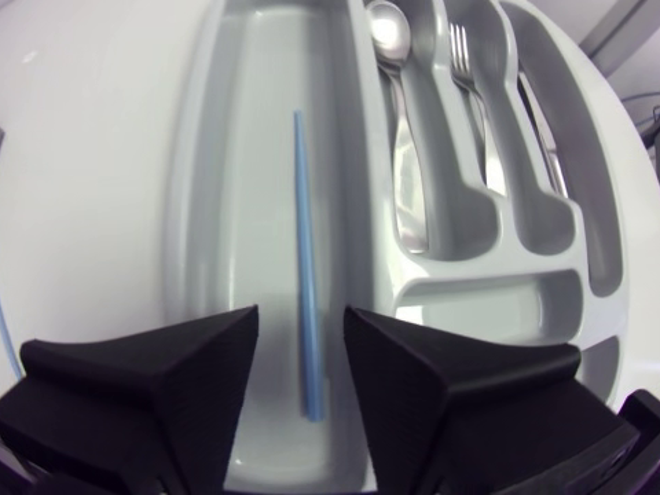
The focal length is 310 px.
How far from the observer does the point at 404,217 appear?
0.175 metres

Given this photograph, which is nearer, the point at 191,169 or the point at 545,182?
the point at 191,169

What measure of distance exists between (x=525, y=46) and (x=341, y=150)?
0.237m

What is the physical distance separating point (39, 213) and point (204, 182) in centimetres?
14.4

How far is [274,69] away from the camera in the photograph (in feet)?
0.622

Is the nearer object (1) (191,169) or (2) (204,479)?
(2) (204,479)

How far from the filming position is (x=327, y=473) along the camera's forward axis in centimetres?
13.1

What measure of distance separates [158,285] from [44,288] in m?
0.090

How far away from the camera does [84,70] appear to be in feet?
0.568

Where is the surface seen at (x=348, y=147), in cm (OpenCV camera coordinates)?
(1.0, -5.2, 15.8)

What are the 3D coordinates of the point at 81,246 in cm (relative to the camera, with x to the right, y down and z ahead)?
(-15.1, 0.2, 14.7)

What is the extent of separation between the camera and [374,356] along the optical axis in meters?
0.098

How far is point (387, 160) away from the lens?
0.129 meters

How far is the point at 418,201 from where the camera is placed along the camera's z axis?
0.179m

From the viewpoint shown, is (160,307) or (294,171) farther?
(294,171)

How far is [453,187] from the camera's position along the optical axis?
170 mm

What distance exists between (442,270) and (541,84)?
0.751 feet

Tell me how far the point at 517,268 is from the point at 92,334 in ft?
0.754

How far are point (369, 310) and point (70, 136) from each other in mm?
233

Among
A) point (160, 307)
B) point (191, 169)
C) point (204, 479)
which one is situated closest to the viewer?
point (204, 479)

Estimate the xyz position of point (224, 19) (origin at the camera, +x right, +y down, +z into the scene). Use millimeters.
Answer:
(-59, -133, 140)

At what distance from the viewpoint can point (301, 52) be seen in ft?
0.644

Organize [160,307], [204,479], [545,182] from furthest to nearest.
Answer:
[545,182] → [160,307] → [204,479]
